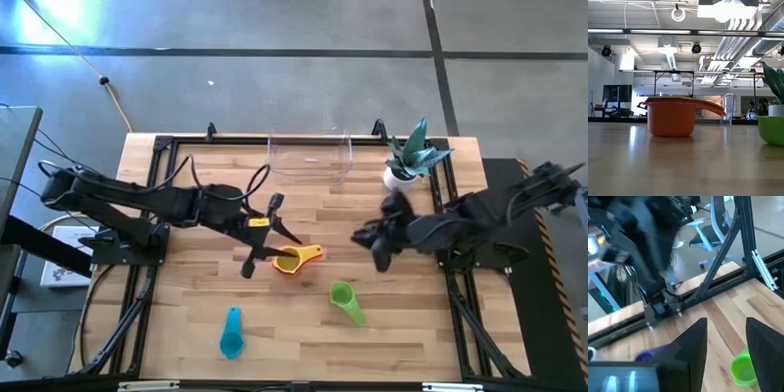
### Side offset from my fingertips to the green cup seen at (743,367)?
Right by 5.7 centimetres

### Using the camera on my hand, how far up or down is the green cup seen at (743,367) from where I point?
Down by 22.9 centimetres

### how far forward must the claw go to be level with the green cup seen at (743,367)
21.6 centimetres

